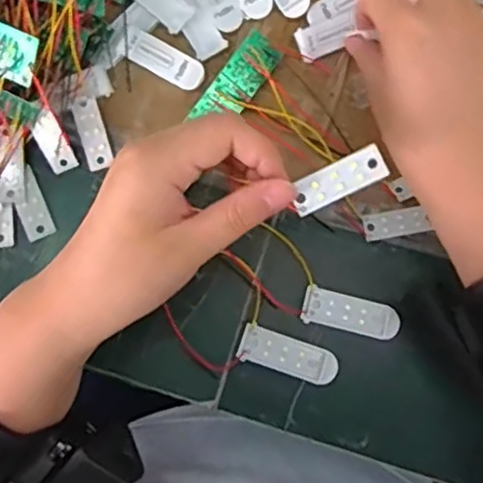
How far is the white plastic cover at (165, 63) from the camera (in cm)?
42.0
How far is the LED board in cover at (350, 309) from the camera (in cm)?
39.9
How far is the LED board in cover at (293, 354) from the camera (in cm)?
39.2
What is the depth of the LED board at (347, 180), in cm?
31.1
